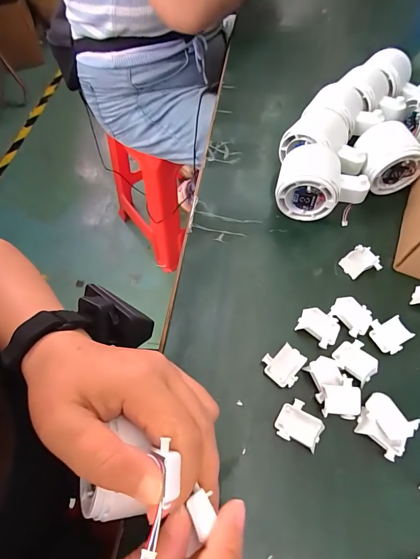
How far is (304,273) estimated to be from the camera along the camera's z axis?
31.0 cm

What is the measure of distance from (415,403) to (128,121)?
0.70 metres

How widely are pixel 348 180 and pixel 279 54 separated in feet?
1.91

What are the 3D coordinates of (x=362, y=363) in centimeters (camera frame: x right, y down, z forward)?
(12.1, 6.7, 26.0)

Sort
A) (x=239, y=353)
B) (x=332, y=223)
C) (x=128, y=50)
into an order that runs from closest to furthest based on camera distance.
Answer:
(x=239, y=353)
(x=332, y=223)
(x=128, y=50)

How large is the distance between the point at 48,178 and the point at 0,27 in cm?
64.9

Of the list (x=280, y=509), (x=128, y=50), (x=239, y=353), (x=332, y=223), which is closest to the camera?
(x=280, y=509)

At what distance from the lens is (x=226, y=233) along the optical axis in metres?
0.33

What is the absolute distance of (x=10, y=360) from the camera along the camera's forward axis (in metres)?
0.22

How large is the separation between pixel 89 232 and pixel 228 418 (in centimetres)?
112.6

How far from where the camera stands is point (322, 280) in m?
0.31

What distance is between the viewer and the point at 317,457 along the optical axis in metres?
0.24

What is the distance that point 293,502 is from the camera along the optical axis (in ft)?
0.74

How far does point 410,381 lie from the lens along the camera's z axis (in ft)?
0.88

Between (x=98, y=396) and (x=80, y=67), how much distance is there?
0.71 m

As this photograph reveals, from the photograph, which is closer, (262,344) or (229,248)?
(262,344)

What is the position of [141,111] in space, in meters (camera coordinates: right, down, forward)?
(-0.140, -0.344, 0.667)

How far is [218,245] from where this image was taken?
323 mm

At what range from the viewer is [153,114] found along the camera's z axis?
2.182ft

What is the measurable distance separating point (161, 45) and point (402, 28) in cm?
43.8

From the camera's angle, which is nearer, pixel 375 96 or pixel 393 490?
pixel 393 490

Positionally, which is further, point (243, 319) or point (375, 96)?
point (375, 96)

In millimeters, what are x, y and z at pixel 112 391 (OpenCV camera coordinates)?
(-51, 59, 171)
